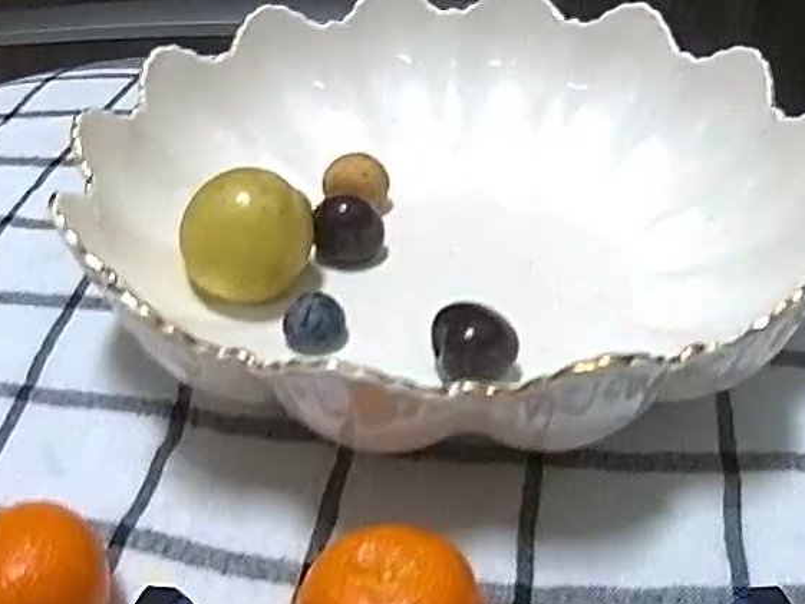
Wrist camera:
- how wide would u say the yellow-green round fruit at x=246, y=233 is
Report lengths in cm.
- I'd put it at 4.7 centimetres.
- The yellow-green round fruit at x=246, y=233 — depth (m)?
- 0.291 metres.
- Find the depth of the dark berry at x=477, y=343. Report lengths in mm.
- Somewhere near 274 millimetres.
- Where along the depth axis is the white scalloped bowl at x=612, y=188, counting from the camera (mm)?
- The white scalloped bowl at x=612, y=188 sits about 381 millimetres away.
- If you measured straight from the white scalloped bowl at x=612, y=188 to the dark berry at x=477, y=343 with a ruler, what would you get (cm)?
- Roughly 14.1 centimetres in a straight line.
